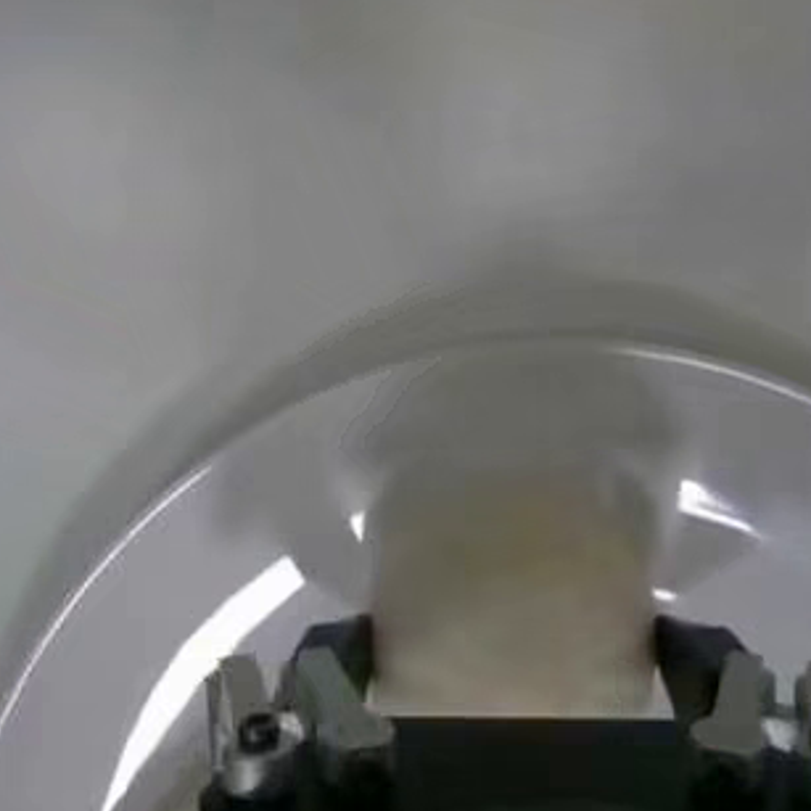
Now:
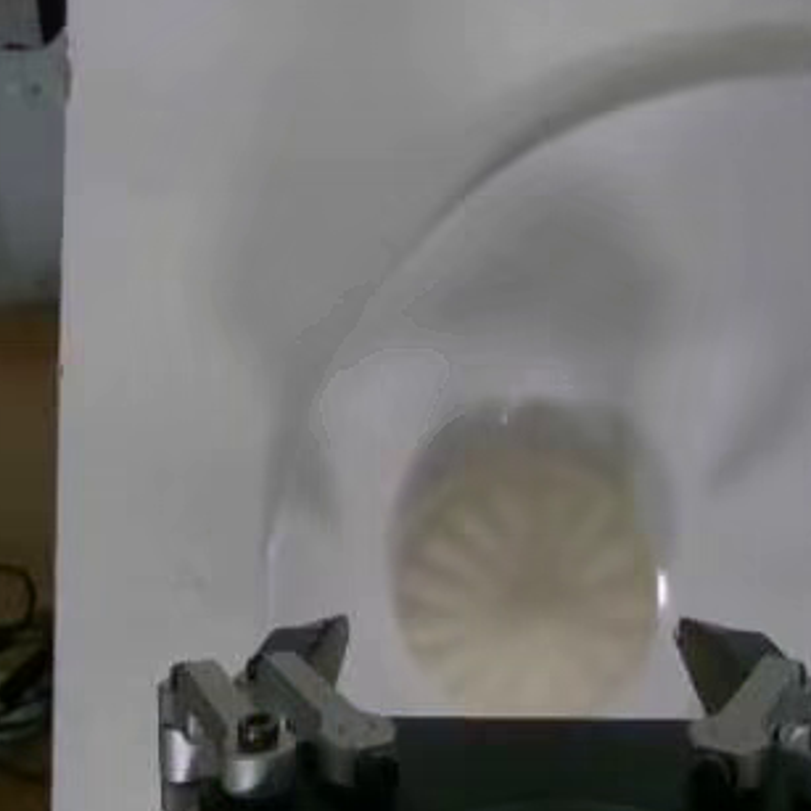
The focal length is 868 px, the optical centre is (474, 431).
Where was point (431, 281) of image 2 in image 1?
[116, 595]
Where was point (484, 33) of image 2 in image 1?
[174, 304]
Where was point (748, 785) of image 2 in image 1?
on the gripper
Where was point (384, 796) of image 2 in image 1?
on the gripper
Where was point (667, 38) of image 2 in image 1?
[373, 292]
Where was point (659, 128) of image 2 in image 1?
[353, 404]
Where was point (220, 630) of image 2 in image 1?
out of view
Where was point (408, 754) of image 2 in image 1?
on the gripper
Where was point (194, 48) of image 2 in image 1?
out of view
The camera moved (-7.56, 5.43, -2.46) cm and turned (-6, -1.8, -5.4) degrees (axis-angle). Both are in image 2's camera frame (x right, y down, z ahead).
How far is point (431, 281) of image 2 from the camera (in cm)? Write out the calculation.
Match in image 1: (116, 595)
Lens distortion: small
Corrected for the turn = (116, 595) rotated by (6, 1.8, 5.4) degrees = (142, 469)
Parallax in x = 142 - 431 = -289 px
Pixels from centre = 142 - 474 = -332 px
Depth = (focal length * move right - pixels from centre * move ahead) / parallax = (868 * (-7.56) - (-332) * (-2.46)) / (-289) = (-6562.08 - 816.72) / (-289) = -7378.8 / (-289) = 25.5 cm
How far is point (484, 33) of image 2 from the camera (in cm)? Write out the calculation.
Match in image 1: (174, 304)
Lens distortion: small
Corrected for the turn = (174, 304) rotated by (6, 1.8, 5.4) degrees = (215, 184)
Parallax in x = 215 - 484 = -269 px
Pixels from centre = 215 - 474 = -259 px
Depth = (focal length * move right - pixels from centre * move ahead) / parallax = (868 * (-7.56) - (-259) * (-2.46)) / (-269) = (-6562.08 - 637.14) / (-269) = -7199.22 / (-269) = 26.8 cm
